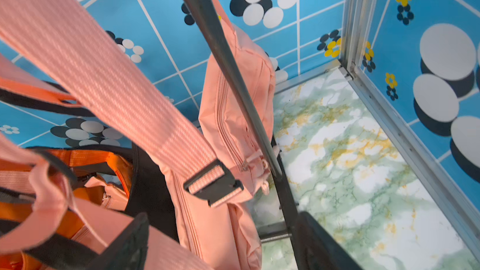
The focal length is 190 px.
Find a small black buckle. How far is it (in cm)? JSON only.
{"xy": [218, 189], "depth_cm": 20.5}
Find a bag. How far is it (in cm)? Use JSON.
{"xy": [21, 3], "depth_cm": 8.5}
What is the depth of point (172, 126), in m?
0.151
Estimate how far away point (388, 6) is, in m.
0.340
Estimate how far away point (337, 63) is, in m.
0.485
